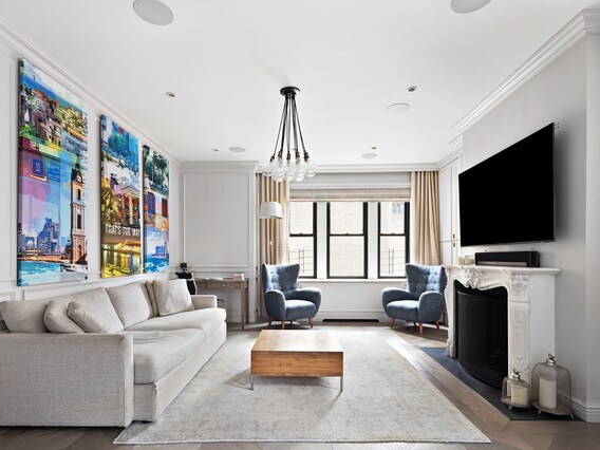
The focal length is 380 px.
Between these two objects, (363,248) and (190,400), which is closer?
(190,400)

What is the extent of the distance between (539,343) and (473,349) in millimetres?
870

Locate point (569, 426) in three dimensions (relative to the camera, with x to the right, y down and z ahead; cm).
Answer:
(176, 132, 256)

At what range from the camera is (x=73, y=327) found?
258cm

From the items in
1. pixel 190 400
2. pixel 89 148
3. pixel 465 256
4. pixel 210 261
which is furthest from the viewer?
pixel 210 261

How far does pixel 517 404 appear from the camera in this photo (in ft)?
9.26

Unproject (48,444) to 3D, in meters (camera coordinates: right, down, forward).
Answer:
(-1.51, 1.31, 2.24)

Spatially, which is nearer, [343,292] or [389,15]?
[389,15]

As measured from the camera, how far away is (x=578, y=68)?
8.88ft

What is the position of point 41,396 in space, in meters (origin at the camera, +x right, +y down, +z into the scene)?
(-1.66, 1.10, 2.40)

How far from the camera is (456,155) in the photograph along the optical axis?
18.8 ft

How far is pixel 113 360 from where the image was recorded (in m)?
2.42

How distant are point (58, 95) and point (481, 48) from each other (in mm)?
3378

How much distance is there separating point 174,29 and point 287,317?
13.1ft

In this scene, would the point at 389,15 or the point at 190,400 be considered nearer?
the point at 389,15

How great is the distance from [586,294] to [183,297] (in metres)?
3.87

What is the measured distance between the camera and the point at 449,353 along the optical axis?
4306mm

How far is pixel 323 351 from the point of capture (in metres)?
3.18

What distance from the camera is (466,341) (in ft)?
12.6

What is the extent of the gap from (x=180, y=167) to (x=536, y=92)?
16.4 feet

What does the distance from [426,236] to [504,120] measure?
309cm

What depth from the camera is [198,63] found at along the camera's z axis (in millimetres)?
3052

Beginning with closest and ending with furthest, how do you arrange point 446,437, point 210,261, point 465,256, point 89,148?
1. point 446,437
2. point 89,148
3. point 465,256
4. point 210,261
